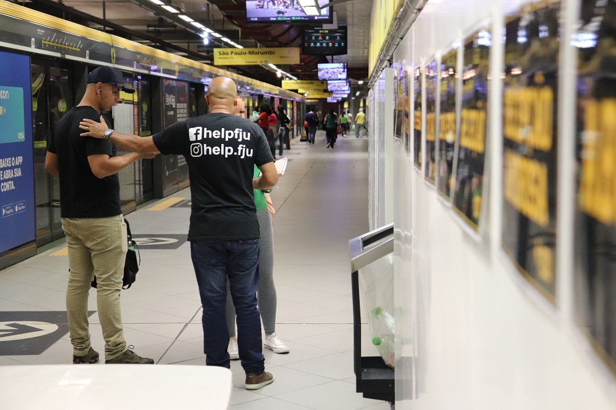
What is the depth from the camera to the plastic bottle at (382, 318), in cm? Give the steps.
Edges: (373, 310), (393, 329)
True span across the view: about 12.7 cm
Span in pixels = sqrt((393 - 373)^2 + (329 - 310)^2) = 28 px
Focal length: about 700 px
Depth = focal length * true span / span in pixels = 700 * 12.7 / 28 = 317.5 cm
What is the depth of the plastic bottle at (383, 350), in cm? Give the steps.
Edges: (389, 335), (390, 367)
True span across the view: about 15.3 cm
Span in pixels = sqrt((390 - 389)^2 + (367 - 335)^2) = 32 px
Depth = focal length * true span / span in pixels = 700 * 15.3 / 32 = 334.7 cm
